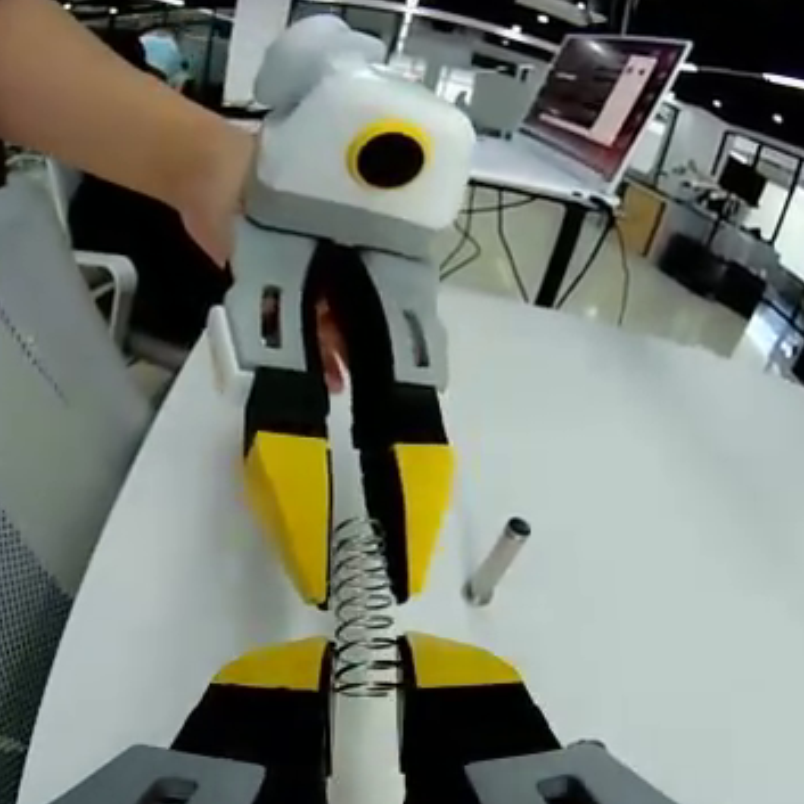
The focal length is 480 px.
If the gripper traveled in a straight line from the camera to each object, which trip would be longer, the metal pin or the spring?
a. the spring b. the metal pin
b
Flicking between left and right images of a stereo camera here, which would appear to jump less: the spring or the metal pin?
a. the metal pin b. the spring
a
